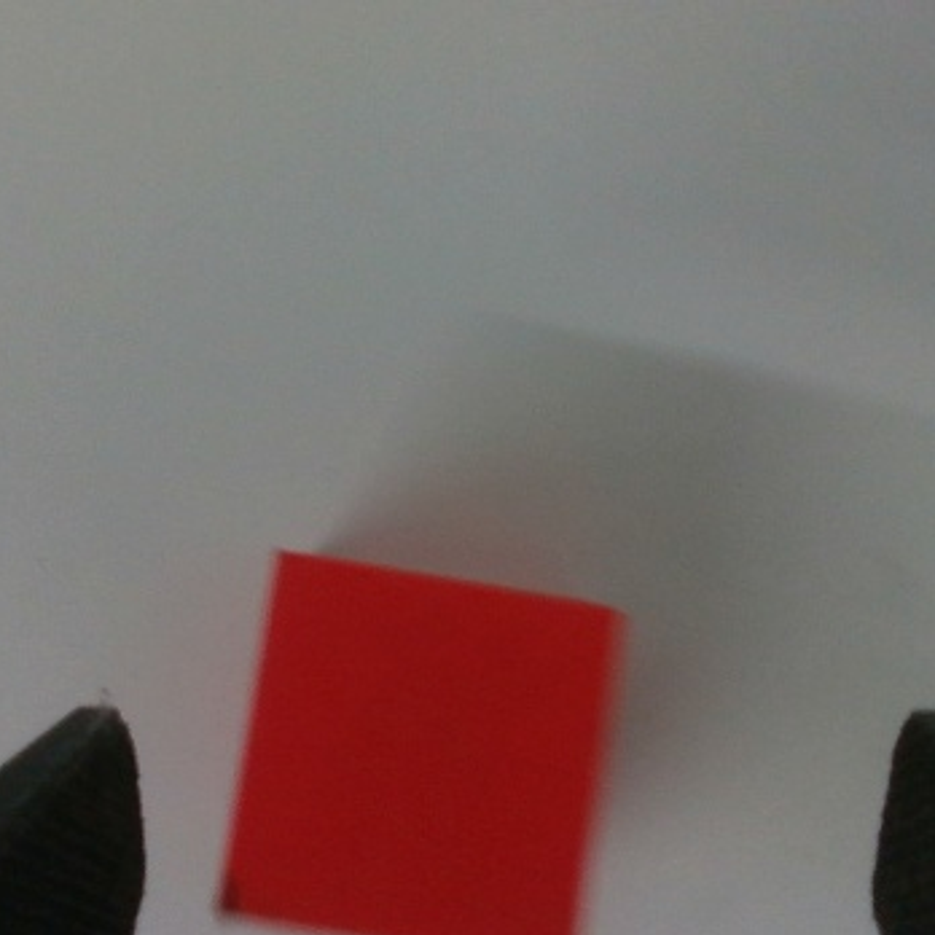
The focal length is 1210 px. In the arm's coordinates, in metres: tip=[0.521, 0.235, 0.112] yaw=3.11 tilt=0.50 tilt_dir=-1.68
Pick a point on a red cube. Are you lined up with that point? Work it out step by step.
Red cube: at (420, 783)
Going straight down, the gripper lands at: (471, 780)
Gap right in the image ≈ -0.007 m
Gap up in the image ≈ 0.000 m
Image right, in the arm's axes = (cos(yaw), sin(yaw)) = (cos(3.11), sin(3.11)) = (-1.000, 0.032)
Image up, in the arm's axes = (-sin(yaw), cos(yaw)) = (-0.032, -1.000)
Move = gap right · image right + gap up · image up = -0.007 · (-1.000, 0.032) + 0.000 · (-0.032, -1.000) = (0.007, 0.000) m
Target = tip + move = (0.521, 0.235) + (0.007, 0.000) = (0.528, 0.235) m
Distance to move = √(0.007² + 0.000²) = 0.007 m
Lined up (within 0.02 m)? 0.007 < 0.02, so yes
